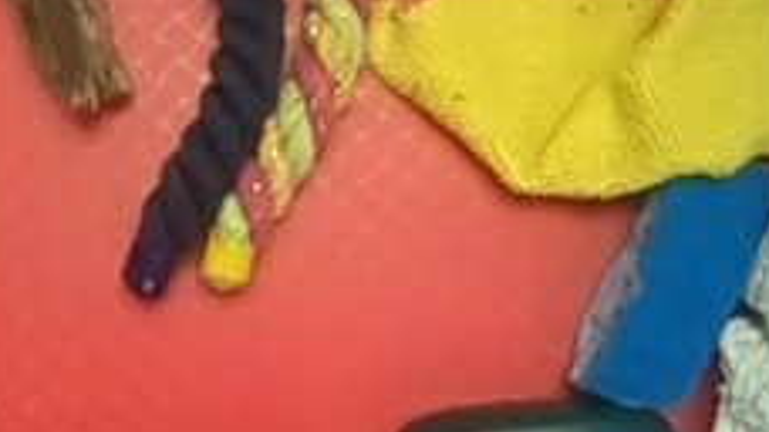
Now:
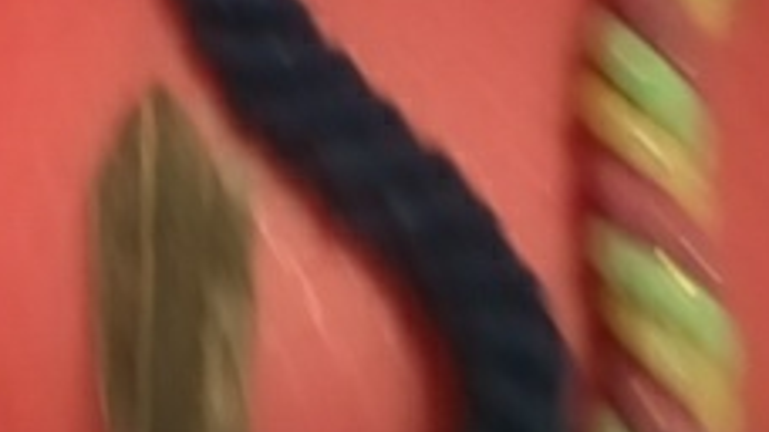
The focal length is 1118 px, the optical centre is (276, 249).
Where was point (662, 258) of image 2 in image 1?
out of view
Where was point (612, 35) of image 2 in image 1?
out of view
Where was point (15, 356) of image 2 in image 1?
out of view
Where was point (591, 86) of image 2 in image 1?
out of view
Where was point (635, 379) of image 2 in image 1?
out of view
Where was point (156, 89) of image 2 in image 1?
out of view
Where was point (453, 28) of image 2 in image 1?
out of view
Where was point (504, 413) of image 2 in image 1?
out of view
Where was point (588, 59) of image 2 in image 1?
out of view
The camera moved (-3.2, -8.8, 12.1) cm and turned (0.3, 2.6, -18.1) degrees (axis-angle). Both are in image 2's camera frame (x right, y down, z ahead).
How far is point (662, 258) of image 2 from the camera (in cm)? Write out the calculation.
Same point in image 1: out of view, so can't triangulate
Depth ≈ 16.0 cm
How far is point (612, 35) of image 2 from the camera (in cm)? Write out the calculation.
Same point in image 1: out of view, so can't triangulate
Depth ≈ 16.6 cm
